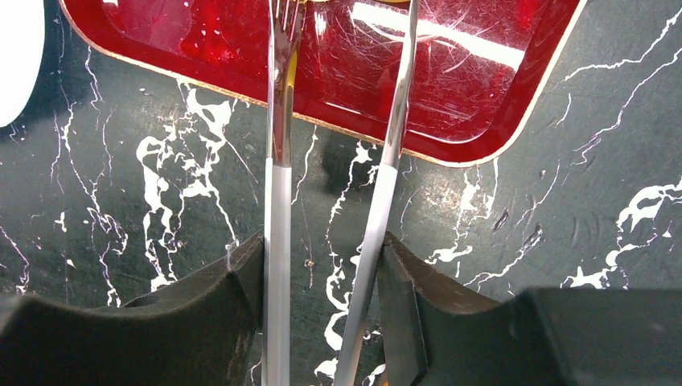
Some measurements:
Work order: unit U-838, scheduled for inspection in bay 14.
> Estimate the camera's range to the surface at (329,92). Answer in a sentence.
The image puts the surface at (329,92) at a depth of 18.8 cm.
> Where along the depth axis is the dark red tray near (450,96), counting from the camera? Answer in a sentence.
From the look of it, the dark red tray near (450,96) is 18.0 cm from the camera.
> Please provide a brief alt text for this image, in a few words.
Utensils and red tray on dark marbled surface
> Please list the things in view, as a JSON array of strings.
["red tray", "fork", "second utensil with a long handle", "dark marble-patterned surface", "white object at the upper left edge", "black gripper fingers"]
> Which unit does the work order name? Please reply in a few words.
Unit U-838
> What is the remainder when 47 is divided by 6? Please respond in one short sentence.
The remainder is 5.
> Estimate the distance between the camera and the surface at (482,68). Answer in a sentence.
The range from the camera to the surface at (482,68) is 17.3 cm.
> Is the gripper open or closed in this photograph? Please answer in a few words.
Partly open
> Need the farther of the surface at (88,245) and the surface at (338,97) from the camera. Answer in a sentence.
When the surface at (88,245) and the surface at (338,97) are compared by camera distance, the farther is the surface at (88,245).
